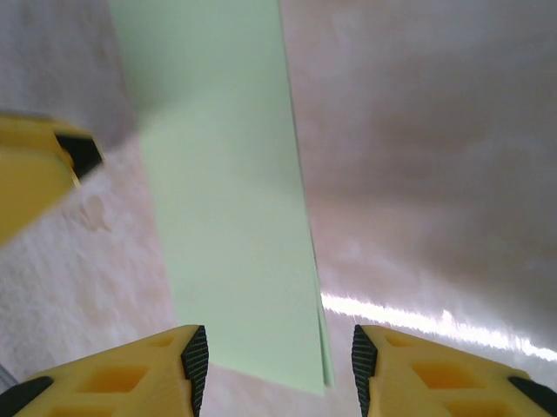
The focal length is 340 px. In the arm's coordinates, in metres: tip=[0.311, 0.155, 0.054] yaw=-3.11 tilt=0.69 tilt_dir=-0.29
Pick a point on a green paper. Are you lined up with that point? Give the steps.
Green paper: pixel (205, 61)
Where the gripper would land if lowered vertically: (354, 282)
Gap right in the picture ≈ -0.073 m
Gap up in the picture ≈ 0.085 m
Picture right, in the arm's axes = (cos(yaw), sin(yaw)) = (cos(-3.11), sin(-3.11)) = (-1.000, -0.032)
Picture up, in the arm's axes = (-sin(yaw), cos(yaw)) = (0.032, -1.000)
Move = gap right × picture right + gap up × picture up = -0.073 × (-1.000, -0.032) + 0.085 × (0.032, -1.000) = (0.076, -0.083) m
Goal = tip + move = (0.311, 0.155) + (0.076, -0.083) = (0.387, 0.072) m
Distance to move = √(0.076² + (-0.083)²) = 0.113 m
Lined up (within 0.02 m)? 0.113 ≥ 0.02, so no
